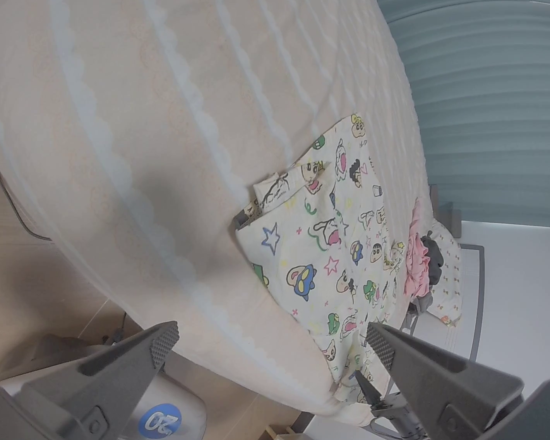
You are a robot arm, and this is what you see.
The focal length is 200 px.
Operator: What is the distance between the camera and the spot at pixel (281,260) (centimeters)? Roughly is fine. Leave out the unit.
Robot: 20
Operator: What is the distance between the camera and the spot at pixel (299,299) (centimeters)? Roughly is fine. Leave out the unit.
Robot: 22
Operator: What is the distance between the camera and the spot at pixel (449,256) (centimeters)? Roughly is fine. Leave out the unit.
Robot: 111
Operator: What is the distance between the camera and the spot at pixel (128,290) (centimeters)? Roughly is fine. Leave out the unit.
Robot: 13
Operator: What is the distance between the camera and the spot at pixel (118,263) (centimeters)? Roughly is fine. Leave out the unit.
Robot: 12
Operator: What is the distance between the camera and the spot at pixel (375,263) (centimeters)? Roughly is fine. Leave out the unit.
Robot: 41
